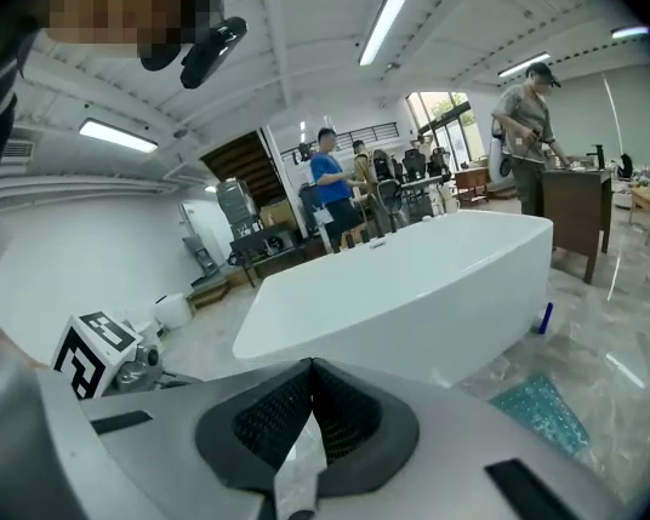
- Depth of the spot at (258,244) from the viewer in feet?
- 9.9 feet
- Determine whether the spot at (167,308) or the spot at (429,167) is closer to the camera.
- the spot at (167,308)
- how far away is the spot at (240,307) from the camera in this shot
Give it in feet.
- 7.6 feet
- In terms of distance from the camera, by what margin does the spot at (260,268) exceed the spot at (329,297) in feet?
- 7.0 feet
